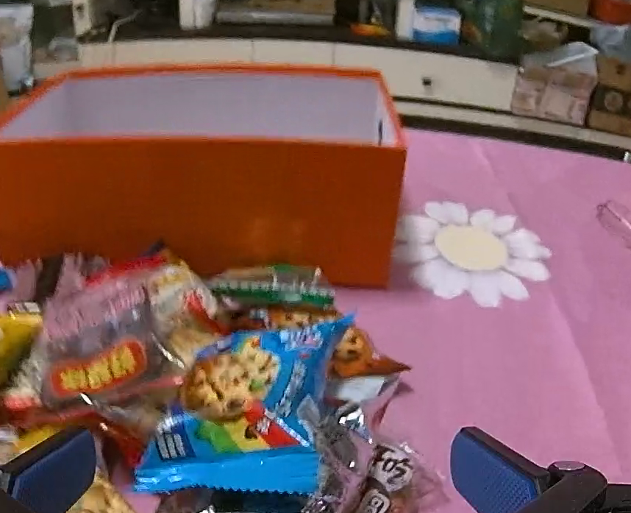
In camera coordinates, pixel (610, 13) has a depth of 147.9 cm.
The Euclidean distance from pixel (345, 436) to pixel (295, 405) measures 3.5 cm.
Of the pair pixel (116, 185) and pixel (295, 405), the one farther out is pixel (116, 185).
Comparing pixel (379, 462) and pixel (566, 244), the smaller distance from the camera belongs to pixel (379, 462).
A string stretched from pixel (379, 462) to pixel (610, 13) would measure 180.6 cm.
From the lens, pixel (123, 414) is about 20.9 cm away.
